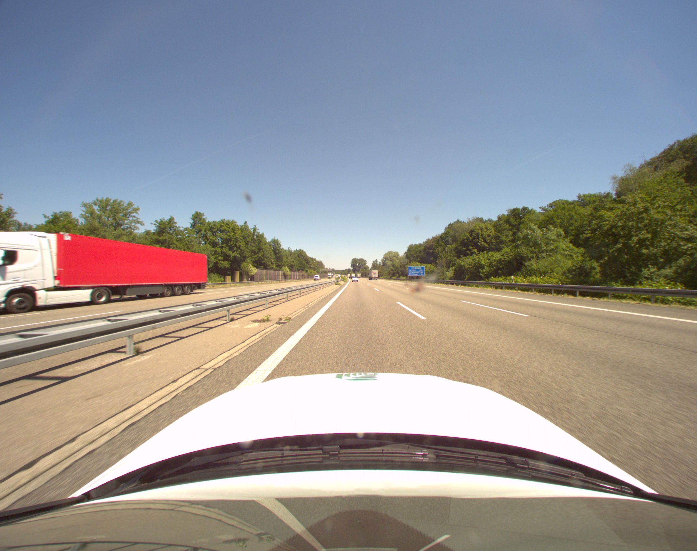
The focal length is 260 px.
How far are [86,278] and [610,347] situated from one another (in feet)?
76.5

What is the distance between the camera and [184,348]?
5.68 meters

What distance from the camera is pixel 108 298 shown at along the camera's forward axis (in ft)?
54.4

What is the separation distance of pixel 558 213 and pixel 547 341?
160ft

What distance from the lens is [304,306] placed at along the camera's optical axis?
46.0 feet

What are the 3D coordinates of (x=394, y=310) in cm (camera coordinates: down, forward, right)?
(157, 1134, 177)

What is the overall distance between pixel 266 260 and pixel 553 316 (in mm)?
73552

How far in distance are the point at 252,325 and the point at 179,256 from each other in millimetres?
19749

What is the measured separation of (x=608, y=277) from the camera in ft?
55.6

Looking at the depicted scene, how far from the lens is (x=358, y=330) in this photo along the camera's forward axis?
735cm

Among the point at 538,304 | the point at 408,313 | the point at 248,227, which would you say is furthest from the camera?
the point at 248,227

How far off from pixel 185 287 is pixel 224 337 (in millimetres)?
21349

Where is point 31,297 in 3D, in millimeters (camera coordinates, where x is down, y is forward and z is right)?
(1144, 12703, -15667)

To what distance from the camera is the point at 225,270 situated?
186ft

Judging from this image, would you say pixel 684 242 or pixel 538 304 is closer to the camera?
pixel 538 304

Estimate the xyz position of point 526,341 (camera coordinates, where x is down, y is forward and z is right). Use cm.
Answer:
(148, 576, 382)

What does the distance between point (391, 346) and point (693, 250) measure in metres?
19.7

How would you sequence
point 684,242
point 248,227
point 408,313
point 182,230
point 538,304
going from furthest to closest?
point 248,227 → point 182,230 → point 684,242 → point 538,304 → point 408,313

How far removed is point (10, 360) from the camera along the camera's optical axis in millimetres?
3130

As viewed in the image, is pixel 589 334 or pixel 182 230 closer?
pixel 589 334

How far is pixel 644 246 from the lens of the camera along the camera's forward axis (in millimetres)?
15249

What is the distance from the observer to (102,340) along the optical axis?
14.0ft

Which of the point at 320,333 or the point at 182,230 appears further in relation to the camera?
the point at 182,230
